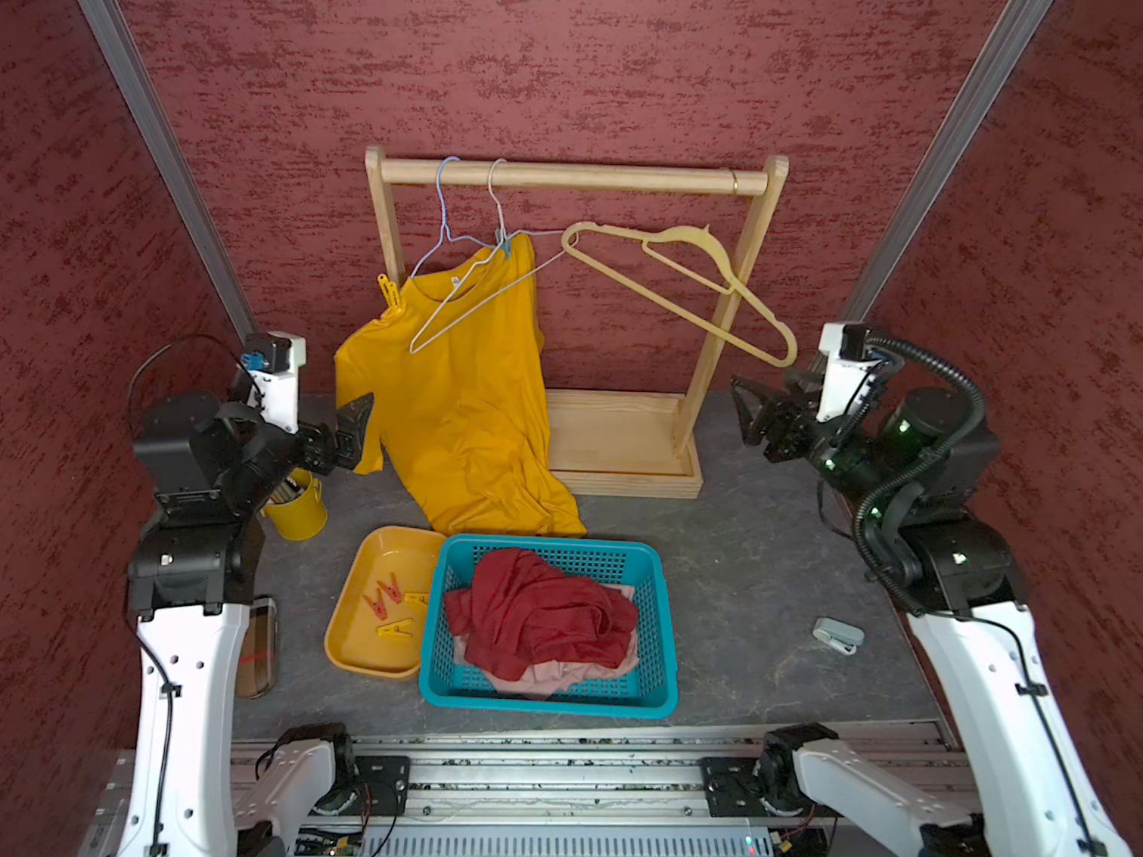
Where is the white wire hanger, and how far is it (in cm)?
(413, 349), 78.1 cm
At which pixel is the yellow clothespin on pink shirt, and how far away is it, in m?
(393, 628), 0.885 m
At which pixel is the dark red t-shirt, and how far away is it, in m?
(518, 616), 0.765 m
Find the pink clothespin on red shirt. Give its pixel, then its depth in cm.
(394, 591), 92.4 cm
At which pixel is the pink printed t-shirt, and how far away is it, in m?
(551, 678), 0.803 m
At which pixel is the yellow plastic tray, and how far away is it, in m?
(377, 628), 0.881 m
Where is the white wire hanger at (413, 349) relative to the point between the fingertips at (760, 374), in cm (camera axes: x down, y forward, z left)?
-5.8, 17.1, 42.0
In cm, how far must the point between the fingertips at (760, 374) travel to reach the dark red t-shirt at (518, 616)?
44.5
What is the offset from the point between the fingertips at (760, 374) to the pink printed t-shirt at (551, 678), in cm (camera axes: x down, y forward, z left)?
42.0, 19.3, 22.2
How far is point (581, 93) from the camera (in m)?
0.787
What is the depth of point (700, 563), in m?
0.985
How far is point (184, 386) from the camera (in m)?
0.918
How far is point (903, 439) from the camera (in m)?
0.431
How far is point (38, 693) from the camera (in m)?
0.640
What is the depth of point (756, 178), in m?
0.707
